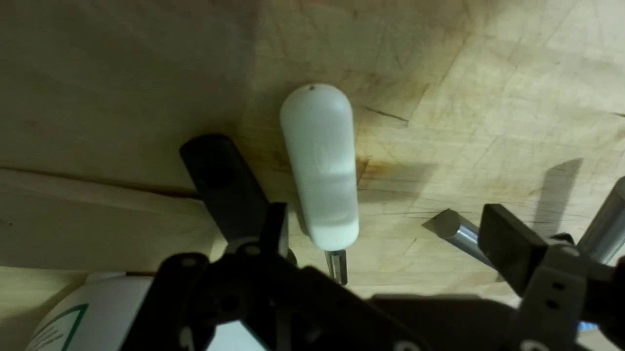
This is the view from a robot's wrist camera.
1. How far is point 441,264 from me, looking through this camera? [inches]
11.0
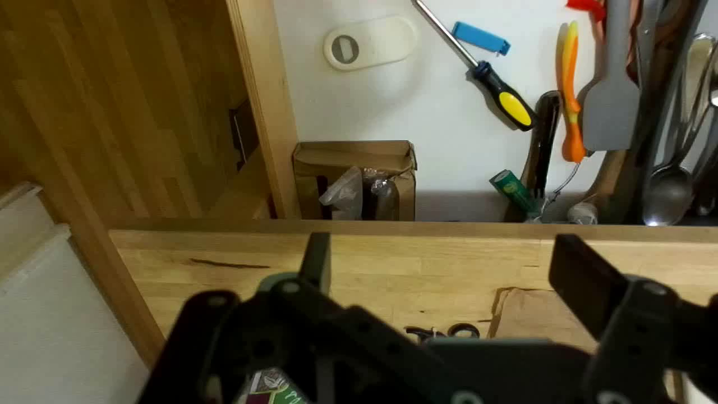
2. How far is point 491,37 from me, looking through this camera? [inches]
17.2
